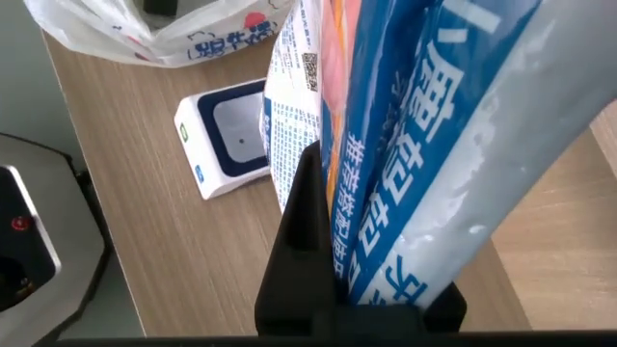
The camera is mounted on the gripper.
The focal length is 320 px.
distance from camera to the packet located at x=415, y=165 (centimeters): 5.4
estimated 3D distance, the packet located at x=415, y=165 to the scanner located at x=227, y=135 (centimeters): 26.3
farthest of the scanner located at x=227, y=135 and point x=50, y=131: point x=50, y=131
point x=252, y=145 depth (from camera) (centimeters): 30.3
